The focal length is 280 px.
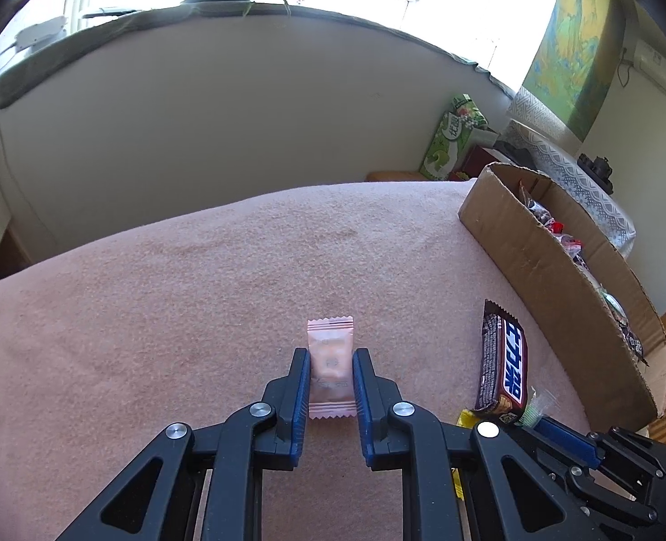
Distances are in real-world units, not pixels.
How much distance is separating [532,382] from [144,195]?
26.52 inches

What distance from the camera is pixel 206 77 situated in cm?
37.7

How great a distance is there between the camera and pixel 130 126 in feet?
1.17

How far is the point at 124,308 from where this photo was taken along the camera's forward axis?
120 millimetres

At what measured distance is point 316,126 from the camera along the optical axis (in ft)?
1.93

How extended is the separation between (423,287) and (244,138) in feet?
1.69

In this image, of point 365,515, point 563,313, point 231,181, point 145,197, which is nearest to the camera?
point 365,515

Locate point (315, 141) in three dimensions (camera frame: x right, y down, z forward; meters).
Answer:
(-0.042, -0.311, 0.620)

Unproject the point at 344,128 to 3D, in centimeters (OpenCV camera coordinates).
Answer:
(2.9, -35.5, 62.8)

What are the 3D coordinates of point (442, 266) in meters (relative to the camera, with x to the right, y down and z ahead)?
(0.079, -0.004, 0.191)

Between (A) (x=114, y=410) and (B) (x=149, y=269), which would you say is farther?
(B) (x=149, y=269)

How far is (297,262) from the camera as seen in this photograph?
0.17 meters

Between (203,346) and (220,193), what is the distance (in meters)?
0.55

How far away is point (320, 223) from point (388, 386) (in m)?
0.13

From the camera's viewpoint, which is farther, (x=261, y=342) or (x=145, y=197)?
(x=145, y=197)

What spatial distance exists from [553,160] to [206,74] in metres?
1.18

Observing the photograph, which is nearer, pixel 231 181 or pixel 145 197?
pixel 145 197

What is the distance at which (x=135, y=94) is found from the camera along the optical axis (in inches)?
12.64

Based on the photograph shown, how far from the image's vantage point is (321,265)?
168 millimetres

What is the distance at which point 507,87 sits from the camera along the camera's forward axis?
70.7 centimetres

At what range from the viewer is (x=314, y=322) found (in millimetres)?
133

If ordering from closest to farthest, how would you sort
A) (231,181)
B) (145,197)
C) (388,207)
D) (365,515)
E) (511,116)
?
1. (365,515)
2. (388,207)
3. (145,197)
4. (231,181)
5. (511,116)

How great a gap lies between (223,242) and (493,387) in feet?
0.57
